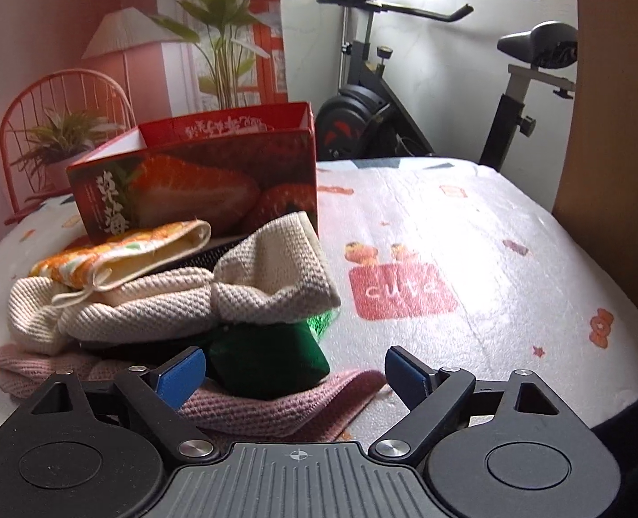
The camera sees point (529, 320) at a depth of 263mm.
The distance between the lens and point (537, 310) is 272mm.
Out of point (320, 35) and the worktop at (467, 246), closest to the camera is the worktop at (467, 246).
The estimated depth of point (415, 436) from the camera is 61mm.
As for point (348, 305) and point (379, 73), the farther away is point (379, 73).
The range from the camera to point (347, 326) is 275mm.
